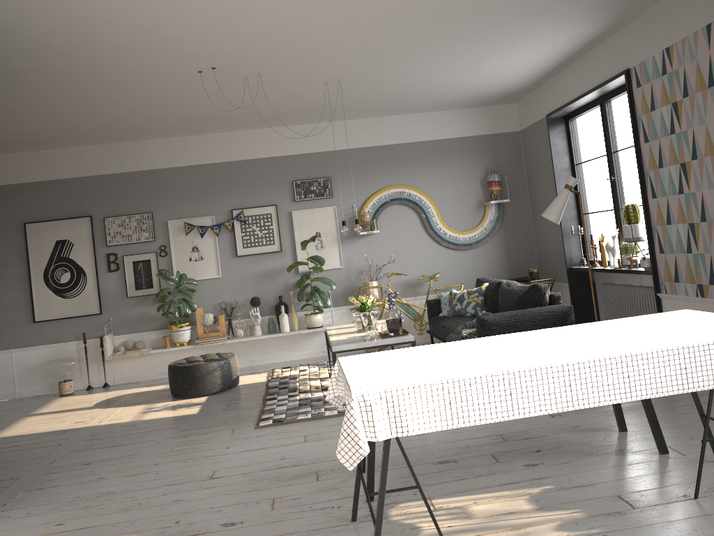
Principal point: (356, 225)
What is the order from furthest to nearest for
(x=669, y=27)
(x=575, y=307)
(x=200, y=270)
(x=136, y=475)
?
(x=200, y=270) → (x=575, y=307) → (x=669, y=27) → (x=136, y=475)

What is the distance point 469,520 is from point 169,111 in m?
5.17

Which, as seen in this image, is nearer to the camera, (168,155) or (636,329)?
(636,329)

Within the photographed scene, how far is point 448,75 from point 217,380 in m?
3.97

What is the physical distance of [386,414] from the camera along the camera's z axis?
2.27 m

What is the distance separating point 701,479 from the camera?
298 centimetres

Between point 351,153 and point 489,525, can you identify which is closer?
point 489,525

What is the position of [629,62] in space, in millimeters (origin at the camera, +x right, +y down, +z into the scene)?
(2450, -1468, 5550)

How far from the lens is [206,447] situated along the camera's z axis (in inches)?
178

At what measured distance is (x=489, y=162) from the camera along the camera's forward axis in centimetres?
825

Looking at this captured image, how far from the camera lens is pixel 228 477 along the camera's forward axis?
150 inches

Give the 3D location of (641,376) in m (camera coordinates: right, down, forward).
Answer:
(1.09, 0.58, 2.37)

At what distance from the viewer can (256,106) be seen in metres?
6.80

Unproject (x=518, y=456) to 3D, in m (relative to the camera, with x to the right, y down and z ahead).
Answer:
(0.94, 1.34, 3.58)

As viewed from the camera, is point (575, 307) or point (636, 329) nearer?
point (636, 329)

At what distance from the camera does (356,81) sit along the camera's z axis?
627 centimetres

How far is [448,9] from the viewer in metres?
4.60

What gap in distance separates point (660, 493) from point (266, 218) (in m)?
5.81

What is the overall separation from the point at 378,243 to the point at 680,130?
400 cm

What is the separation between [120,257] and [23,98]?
2704 mm

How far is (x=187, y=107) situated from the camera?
6.48 metres

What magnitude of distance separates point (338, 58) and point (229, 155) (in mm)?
2931

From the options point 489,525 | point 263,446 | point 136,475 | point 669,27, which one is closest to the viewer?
point 489,525
